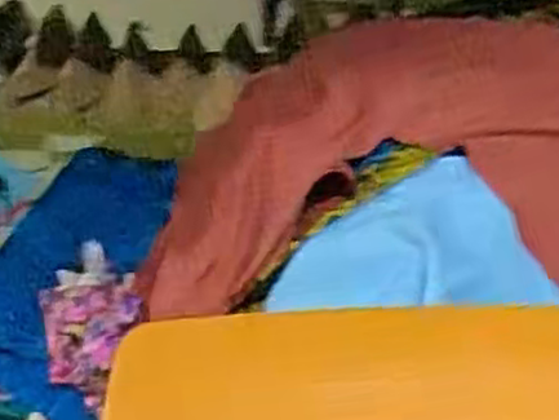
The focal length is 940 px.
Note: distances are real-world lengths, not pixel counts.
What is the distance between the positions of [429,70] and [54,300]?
691 millimetres

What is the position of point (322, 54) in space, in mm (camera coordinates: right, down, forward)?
(66, -242, 1462)

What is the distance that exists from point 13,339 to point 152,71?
1.706ft

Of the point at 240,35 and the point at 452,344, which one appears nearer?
the point at 452,344

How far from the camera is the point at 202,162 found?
1665mm

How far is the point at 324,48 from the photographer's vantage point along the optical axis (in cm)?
145.3

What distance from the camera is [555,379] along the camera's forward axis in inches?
27.14

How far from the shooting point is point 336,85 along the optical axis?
4.888ft

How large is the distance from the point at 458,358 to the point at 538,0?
757 mm

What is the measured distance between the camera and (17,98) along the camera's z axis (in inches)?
66.18

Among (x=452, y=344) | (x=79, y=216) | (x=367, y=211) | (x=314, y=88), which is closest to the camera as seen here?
(x=452, y=344)

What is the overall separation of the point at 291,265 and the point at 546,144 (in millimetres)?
334

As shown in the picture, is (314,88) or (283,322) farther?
(314,88)

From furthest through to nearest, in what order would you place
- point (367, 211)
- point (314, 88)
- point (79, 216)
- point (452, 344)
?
point (79, 216), point (314, 88), point (367, 211), point (452, 344)

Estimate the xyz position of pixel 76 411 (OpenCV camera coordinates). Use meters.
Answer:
(-0.304, 0.301, 1.398)

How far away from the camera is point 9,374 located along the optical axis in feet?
4.80

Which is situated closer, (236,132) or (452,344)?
(452,344)

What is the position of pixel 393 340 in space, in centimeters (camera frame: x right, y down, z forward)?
(8.1, 9.4, 67.9)

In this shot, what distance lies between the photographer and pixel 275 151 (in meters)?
1.59

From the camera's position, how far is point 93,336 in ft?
4.76

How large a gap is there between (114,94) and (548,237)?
84.1 centimetres

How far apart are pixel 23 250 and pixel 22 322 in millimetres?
171

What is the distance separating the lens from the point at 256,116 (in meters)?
1.58
